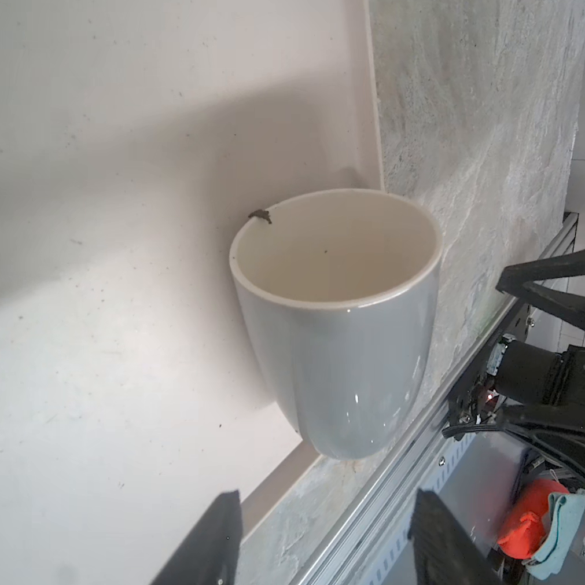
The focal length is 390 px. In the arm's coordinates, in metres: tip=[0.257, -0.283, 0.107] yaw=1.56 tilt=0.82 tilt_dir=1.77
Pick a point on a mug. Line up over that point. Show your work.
Mug: pixel (352, 357)
Where the gripper would land: (150, 372)
Error right in the image ≈ 0.040 m
Error up in the image ≈ 0.015 m
Image right, in the arm's axes = (cos(yaw), sin(yaw)) = (cos(1.56), sin(1.56)) = (0.011, 1.000)
Image up, in the arm's axes = (-sin(yaw), cos(yaw)) = (-1.000, 0.011)
Move = error right · image right + error up · image up = 0.040 · (0.011, 1.000) + 0.015 · (-1.000, 0.011) = (-0.015, 0.040) m
Goal = tip + move = (0.257, -0.283) + (-0.015, 0.040) = (0.242, -0.243) m
Distance to move = √((-0.015)² + 0.040²) = 0.043 m
Already lined up (within 0.02 m)? 0.043 ≥ 0.02, so no
